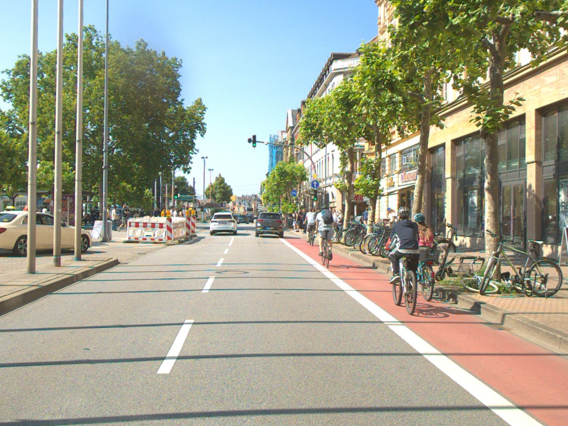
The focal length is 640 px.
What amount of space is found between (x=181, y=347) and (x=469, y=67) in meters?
11.5

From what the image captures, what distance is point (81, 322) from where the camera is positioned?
8945 millimetres

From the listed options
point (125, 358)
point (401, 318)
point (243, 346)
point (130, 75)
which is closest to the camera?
point (125, 358)

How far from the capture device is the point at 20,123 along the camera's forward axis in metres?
59.5

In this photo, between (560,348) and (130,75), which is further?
(130,75)

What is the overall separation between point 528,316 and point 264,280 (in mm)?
6242

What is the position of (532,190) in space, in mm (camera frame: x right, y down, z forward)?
(8156, -709, 21413)

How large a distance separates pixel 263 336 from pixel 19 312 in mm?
4143

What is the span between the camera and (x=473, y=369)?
6.74 meters

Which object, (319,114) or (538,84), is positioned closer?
(538,84)

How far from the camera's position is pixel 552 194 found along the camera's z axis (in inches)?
826

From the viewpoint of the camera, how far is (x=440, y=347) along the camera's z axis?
7.56 meters

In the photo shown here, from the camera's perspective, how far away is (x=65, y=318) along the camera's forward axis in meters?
9.24

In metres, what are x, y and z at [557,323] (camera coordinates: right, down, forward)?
(3.63, 1.40, 8.68)

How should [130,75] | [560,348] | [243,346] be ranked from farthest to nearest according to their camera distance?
[130,75] → [560,348] → [243,346]

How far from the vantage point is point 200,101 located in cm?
6205

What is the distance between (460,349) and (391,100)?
1133 centimetres

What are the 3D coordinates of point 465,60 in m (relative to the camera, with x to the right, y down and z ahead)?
(4.42, -3.56, 15.85)

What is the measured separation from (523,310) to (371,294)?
10.5 feet

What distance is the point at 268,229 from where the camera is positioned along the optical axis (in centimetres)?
3943

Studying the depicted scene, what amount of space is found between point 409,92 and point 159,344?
13533mm

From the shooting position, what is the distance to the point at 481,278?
12.6 meters
